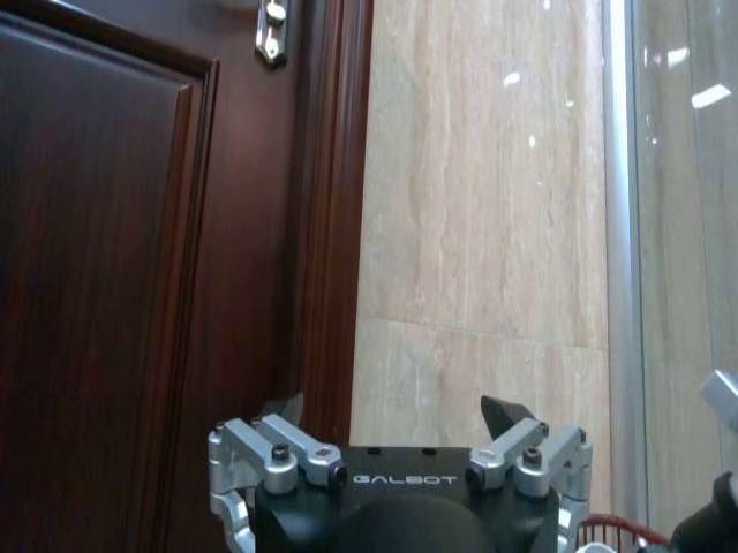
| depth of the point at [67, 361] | 42.5 centimeters |
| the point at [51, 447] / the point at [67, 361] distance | 7.1 centimeters |
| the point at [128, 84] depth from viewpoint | 47.4 centimeters |
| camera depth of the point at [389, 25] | 53.3 centimeters |
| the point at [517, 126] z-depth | 61.0 centimeters |
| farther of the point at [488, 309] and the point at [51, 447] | the point at [488, 309] |
